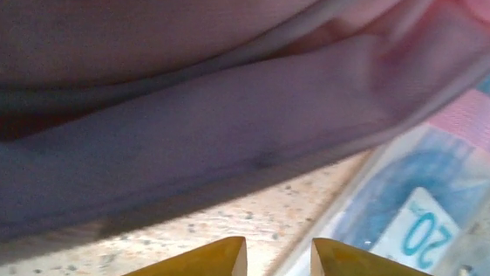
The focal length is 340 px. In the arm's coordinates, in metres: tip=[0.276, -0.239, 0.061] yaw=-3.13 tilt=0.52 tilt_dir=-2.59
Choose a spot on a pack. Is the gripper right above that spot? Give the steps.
Pack: at (422, 230)
Where the gripper would land: (225, 194)
Offset right in the image ≈ 0.104 m
Offset up in the image ≈ -0.036 m
Image right, in the arm's axes = (cos(yaw), sin(yaw)) = (cos(-3.13), sin(-3.13)) = (-1.000, -0.012)
Image up, in the arm's axes = (-sin(yaw), cos(yaw)) = (0.012, -1.000)
Move = offset right × image right + offset up × image up = 0.104 × (-1.000, -0.012) + (-0.036) × (0.012, -1.000) = (-0.104, 0.035) m
Target = tip + move = (0.276, -0.239) + (-0.104, 0.035) = (0.172, -0.204) m
Distance to move = √((-0.104)² + 0.035²) = 0.110 m
Lined up (within 0.02 m)? 0.110 ≥ 0.02, so no
